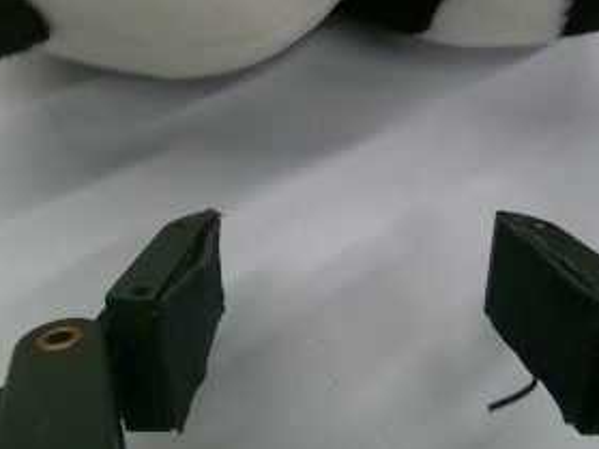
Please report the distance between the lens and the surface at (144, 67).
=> Close to 12.3 cm.
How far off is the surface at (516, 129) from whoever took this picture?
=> 15.5 cm, roughly.
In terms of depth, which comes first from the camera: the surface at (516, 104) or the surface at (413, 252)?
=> The surface at (413, 252) is in front.
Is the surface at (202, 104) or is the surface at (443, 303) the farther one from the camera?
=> I'd go with the surface at (202, 104).
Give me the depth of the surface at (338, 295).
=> 12.7 cm.
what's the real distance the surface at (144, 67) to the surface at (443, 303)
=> Roughly 10.2 cm.
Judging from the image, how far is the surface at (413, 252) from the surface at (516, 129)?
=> It's about 6.1 cm.
